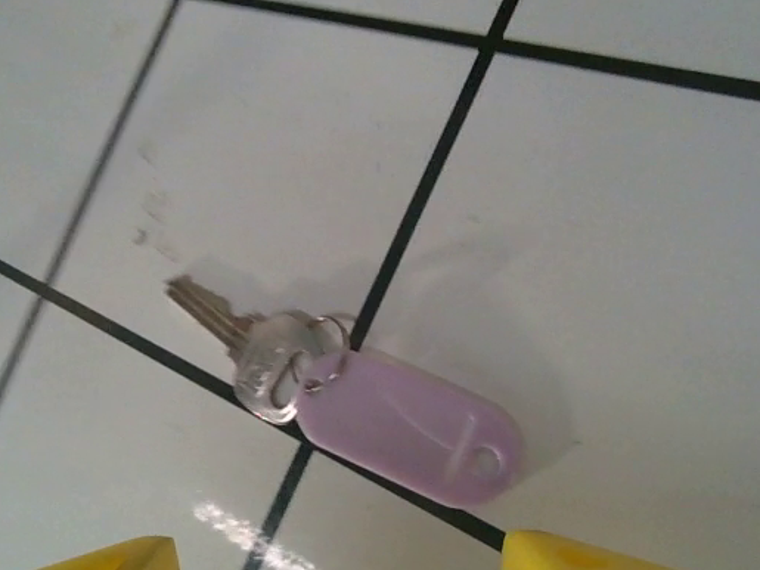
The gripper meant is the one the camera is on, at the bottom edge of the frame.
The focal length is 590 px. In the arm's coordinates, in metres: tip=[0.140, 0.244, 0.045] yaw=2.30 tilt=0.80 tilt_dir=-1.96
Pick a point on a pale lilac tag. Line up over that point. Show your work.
Pale lilac tag: at (412, 424)
Where the gripper would land: (401, 545)
Offset right in the picture ≈ 0.006 m
Offset up in the picture ≈ 0.024 m
Picture right, in the arm's axes = (cos(yaw), sin(yaw)) = (cos(2.30), sin(2.30)) = (-0.666, 0.746)
Picture up, in the arm's axes = (-sin(yaw), cos(yaw)) = (-0.746, -0.666)
Move = offset right · picture right + offset up · picture up = 0.006 · (-0.666, 0.746) + 0.024 · (-0.746, -0.666) = (-0.022, -0.012) m
New position = tip + move = (0.140, 0.244) + (-0.022, -0.012) = (0.118, 0.232) m
Length of the move = √((-0.022)² + (-0.012)²) = 0.025 m
Lined up before the move (within 0.02 m)? 0.025 ≥ 0.02, so no
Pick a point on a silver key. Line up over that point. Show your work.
Silver key: at (256, 358)
Where the gripper would land: (401, 545)
Offset right in the picture ≈ -0.032 m
Offset up in the picture ≈ 0.042 m
Picture right, in the arm's axes = (cos(yaw), sin(yaw)) = (cos(2.30), sin(2.30)) = (-0.666, 0.746)
Picture up, in the arm's axes = (-sin(yaw), cos(yaw)) = (-0.746, -0.666)
Move = offset right · picture right + offset up · picture up = -0.032 · (-0.666, 0.746) + 0.042 · (-0.746, -0.666) = (-0.010, -0.052) m
New position = tip + move = (0.140, 0.244) + (-0.010, -0.052) = (0.130, 0.192) m
Length of the move = √((-0.010)² + (-0.052)²) = 0.053 m
Lined up before the move (within 0.02 m)? 0.053 ≥ 0.02, so no
